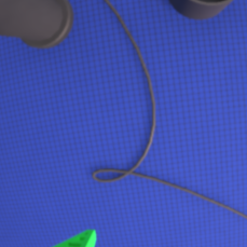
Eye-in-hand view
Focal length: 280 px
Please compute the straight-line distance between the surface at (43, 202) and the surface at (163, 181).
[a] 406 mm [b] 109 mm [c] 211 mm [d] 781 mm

[c]

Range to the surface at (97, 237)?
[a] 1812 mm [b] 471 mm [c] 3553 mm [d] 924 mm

[b]

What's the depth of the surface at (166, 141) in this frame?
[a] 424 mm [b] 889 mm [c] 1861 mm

[a]

